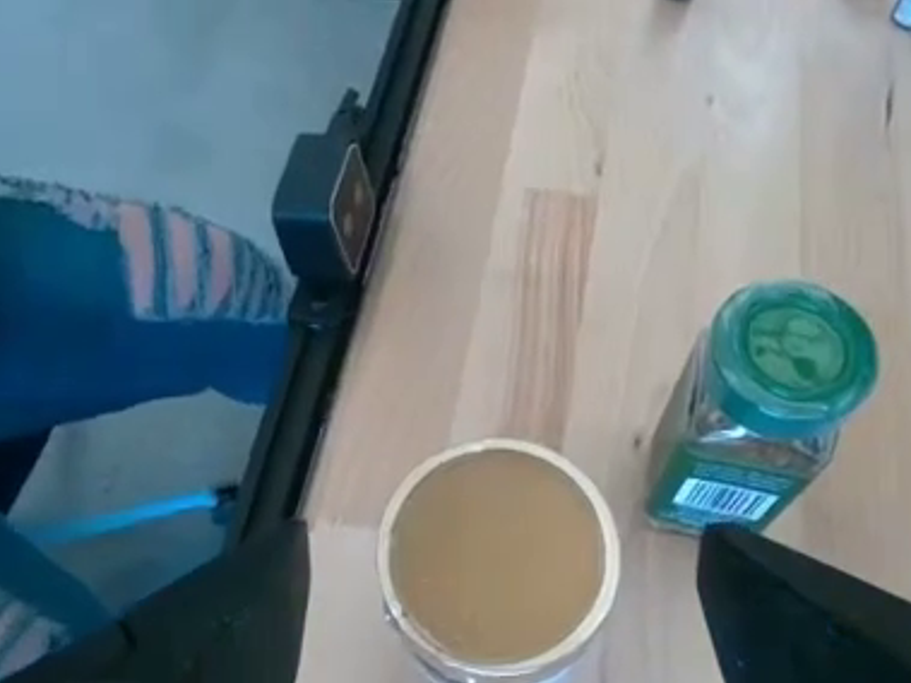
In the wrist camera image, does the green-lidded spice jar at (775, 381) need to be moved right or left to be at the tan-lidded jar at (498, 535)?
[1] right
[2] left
2
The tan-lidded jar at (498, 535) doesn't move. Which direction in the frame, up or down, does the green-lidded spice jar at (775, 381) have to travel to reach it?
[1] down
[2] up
1
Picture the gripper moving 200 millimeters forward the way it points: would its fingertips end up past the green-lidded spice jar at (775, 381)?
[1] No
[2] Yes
2
